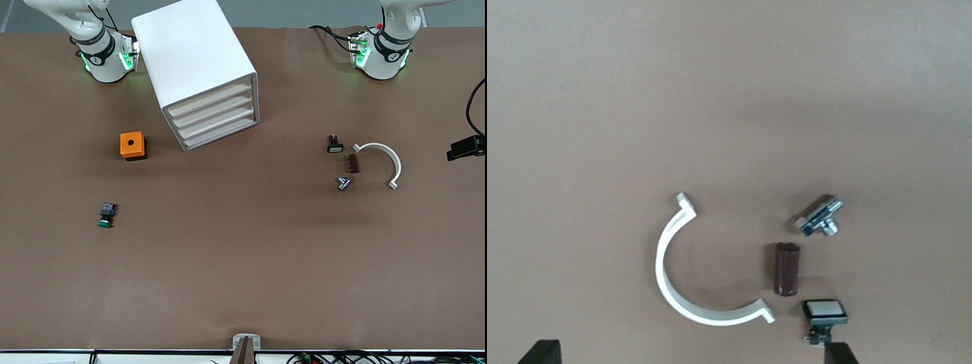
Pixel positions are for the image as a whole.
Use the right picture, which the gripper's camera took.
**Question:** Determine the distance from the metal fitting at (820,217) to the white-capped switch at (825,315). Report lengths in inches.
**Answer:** The distance is about 5.0 in.

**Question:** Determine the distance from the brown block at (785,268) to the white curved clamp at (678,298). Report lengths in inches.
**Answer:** The distance is about 5.4 in.

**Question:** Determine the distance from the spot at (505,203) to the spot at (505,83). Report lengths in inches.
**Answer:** The distance is about 5.3 in.

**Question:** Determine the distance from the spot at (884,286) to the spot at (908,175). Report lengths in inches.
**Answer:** The distance is about 6.0 in.

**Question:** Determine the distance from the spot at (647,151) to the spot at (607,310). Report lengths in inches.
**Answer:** The distance is about 8.2 in.

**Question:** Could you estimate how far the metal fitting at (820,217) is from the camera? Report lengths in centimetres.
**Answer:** The camera is 52.8 cm from the metal fitting at (820,217).

